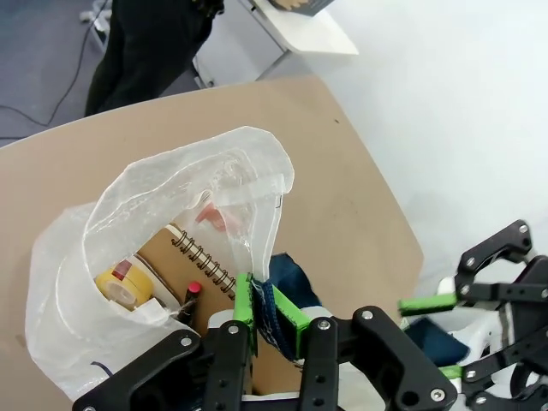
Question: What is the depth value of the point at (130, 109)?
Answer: I'd estimate 0.373 m.

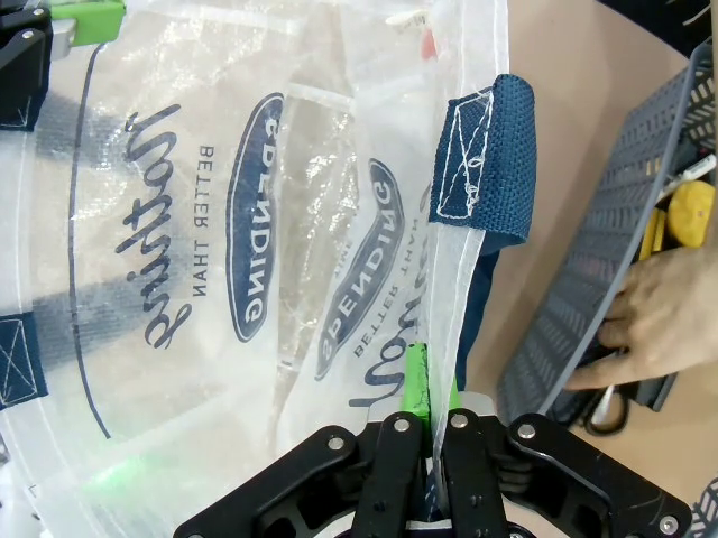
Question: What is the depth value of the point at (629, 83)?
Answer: I'd estimate 0.293 m.

